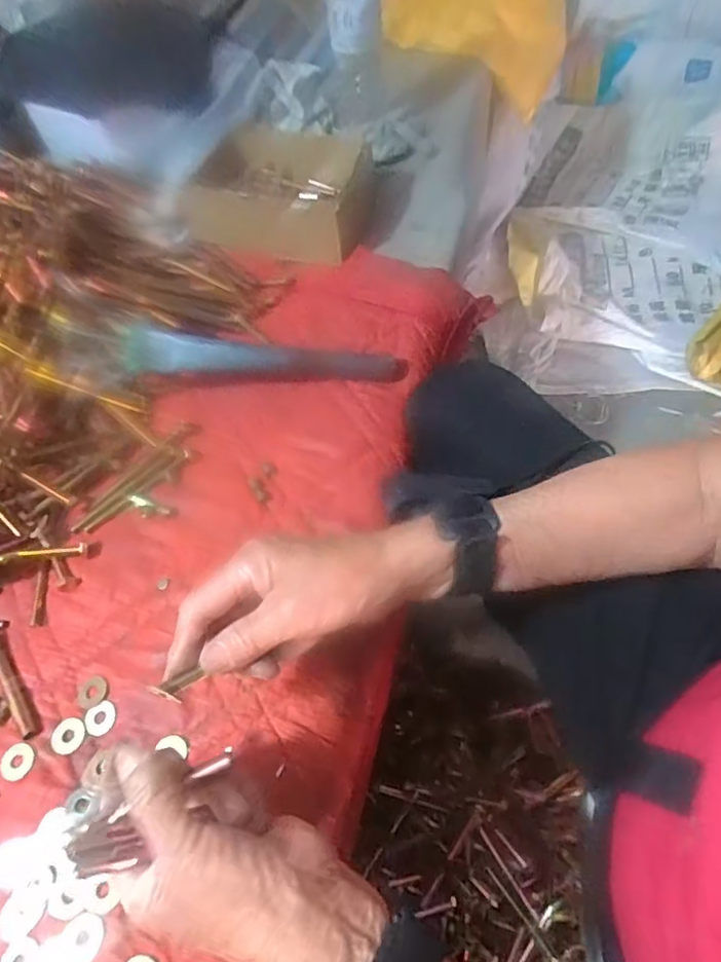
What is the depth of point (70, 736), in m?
0.39
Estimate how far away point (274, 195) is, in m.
0.64
